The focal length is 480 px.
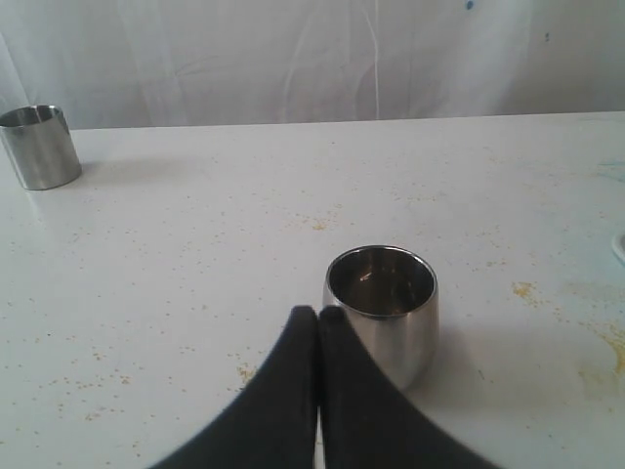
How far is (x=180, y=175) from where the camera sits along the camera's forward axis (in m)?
0.586

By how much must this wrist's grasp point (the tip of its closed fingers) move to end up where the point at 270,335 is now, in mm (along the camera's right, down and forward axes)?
(-32, 57, 231)

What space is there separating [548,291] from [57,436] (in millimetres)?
358

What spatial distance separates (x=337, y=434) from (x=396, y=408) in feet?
0.037

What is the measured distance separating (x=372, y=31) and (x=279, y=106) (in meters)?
0.183

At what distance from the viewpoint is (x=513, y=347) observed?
0.334 metres

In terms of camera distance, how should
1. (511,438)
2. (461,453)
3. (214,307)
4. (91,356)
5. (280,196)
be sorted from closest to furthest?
1. (461,453)
2. (511,438)
3. (91,356)
4. (214,307)
5. (280,196)

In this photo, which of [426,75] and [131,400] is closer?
[131,400]

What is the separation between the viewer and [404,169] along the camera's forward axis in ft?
1.891

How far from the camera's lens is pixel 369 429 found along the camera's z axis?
0.068 meters

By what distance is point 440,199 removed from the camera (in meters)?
0.510

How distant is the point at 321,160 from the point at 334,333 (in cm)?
51.6

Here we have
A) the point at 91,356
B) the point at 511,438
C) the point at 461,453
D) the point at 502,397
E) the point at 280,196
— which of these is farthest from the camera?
the point at 280,196

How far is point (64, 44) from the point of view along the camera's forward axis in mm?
741

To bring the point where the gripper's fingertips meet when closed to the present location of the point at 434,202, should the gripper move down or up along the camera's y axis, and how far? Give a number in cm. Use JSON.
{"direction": "up", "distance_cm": 4.3}

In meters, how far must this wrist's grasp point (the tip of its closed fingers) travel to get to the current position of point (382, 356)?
0.175

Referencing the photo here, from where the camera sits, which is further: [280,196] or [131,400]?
[280,196]

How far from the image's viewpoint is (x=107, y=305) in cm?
38.7

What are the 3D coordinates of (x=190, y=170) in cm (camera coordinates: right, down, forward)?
(-14.9, -5.3, 59.6)

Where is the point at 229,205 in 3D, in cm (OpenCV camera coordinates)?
(-8.7, -0.8, 51.4)

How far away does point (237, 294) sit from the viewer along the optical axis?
0.390 metres

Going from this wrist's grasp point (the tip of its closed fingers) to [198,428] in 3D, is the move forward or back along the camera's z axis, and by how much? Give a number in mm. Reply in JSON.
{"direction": "forward", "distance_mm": 171}

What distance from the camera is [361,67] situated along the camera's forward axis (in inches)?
29.46

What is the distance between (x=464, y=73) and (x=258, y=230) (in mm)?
460

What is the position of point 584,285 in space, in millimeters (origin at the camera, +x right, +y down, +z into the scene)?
(217, 58, 387)

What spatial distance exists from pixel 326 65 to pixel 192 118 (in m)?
0.236

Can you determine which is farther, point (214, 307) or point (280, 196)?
point (280, 196)
